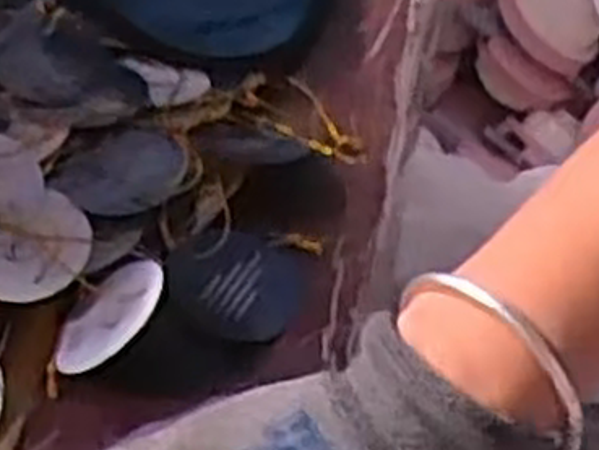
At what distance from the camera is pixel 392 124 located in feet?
1.878

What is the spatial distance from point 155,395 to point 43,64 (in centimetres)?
17.6

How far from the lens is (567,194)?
0.368 m

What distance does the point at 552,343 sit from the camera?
1.166 ft

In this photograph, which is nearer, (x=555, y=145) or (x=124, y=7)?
(x=124, y=7)

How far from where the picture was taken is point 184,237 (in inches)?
20.08

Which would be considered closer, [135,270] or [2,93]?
[135,270]

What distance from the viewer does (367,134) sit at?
568 mm

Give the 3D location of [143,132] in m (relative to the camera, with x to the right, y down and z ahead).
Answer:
(-0.065, -0.039, 0.541)

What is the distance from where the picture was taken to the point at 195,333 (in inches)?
19.39

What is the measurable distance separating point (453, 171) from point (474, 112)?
179 millimetres

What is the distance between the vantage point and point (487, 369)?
13.95 inches

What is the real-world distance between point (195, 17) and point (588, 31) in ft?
1.341

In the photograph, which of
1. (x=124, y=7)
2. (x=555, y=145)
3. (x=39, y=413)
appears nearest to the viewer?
(x=39, y=413)

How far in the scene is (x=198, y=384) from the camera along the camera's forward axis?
1.582ft

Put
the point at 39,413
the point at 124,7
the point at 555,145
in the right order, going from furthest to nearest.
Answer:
the point at 555,145 > the point at 124,7 > the point at 39,413

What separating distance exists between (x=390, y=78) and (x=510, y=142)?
1.060 feet

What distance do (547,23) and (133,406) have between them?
0.536m

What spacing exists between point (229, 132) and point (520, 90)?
1.349 feet

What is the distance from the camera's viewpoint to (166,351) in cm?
48.7

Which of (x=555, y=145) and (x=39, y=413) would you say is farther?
(x=555, y=145)

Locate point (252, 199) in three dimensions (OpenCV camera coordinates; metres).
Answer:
(-0.019, -0.011, 0.526)

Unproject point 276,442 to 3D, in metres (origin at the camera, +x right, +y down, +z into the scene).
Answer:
(-0.006, 0.062, 0.358)
